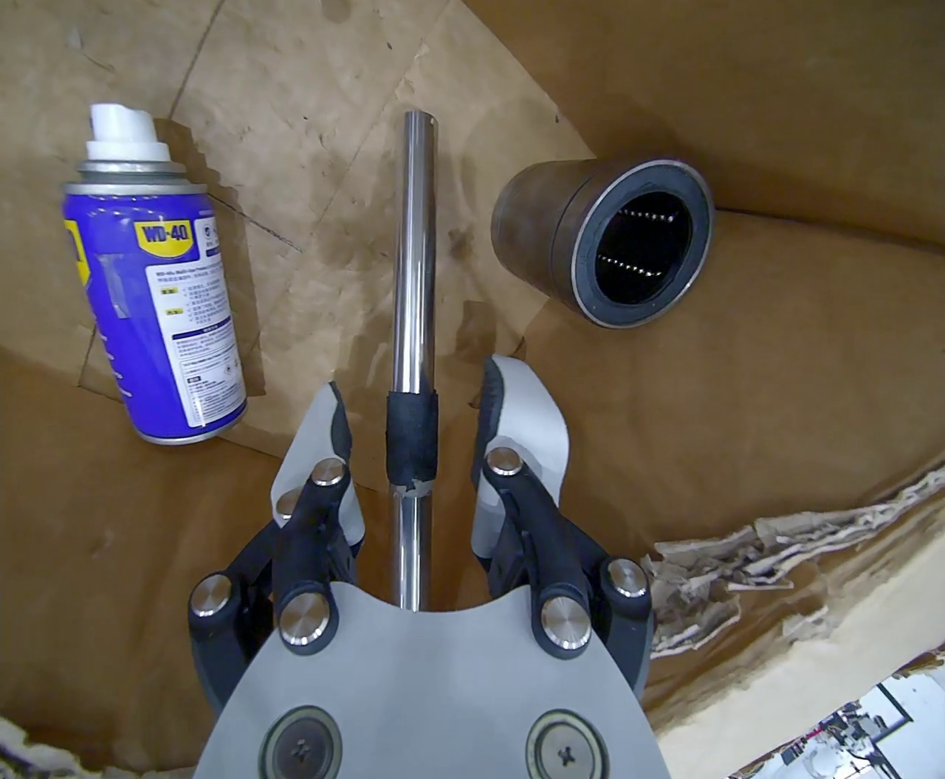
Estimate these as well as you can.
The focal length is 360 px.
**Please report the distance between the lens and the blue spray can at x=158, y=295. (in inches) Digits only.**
4.6

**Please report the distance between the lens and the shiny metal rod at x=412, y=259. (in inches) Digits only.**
4.0

